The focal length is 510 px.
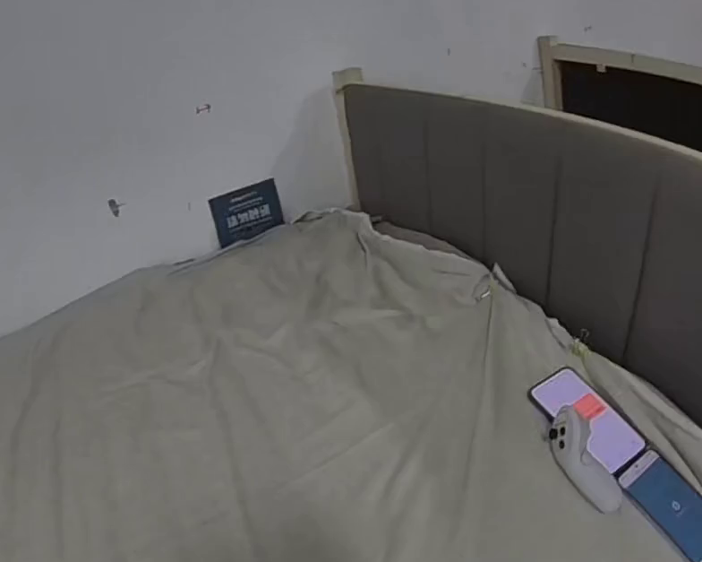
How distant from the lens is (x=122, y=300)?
1.040 metres

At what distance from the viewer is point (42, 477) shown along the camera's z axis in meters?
0.582

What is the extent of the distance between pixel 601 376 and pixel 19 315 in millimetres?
1207

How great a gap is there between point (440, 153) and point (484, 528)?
2.081 feet

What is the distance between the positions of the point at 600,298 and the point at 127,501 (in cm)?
68.6

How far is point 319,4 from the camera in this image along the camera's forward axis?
1.171m

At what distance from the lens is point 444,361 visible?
735 millimetres

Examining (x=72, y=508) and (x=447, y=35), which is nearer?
(x=72, y=508)

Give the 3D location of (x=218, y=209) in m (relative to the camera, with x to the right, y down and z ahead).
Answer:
(-0.323, -0.181, 1.229)

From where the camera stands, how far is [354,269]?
994 mm

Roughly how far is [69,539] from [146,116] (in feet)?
2.983

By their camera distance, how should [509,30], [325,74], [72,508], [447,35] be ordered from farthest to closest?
[509,30]
[447,35]
[325,74]
[72,508]

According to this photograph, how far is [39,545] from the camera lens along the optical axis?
0.484m

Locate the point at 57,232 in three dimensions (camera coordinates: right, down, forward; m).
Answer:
(-0.666, -0.125, 1.034)

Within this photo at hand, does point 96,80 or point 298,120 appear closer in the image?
point 96,80

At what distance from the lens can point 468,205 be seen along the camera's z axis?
900mm

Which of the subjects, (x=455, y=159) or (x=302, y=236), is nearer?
(x=455, y=159)

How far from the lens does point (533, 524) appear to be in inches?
20.08

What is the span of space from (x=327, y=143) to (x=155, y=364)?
2.510ft

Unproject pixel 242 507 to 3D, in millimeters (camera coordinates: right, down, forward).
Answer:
(-116, 266, 550)

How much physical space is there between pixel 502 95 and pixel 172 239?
1.119m

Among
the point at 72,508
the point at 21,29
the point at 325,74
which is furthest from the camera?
the point at 325,74

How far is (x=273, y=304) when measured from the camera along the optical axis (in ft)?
3.045
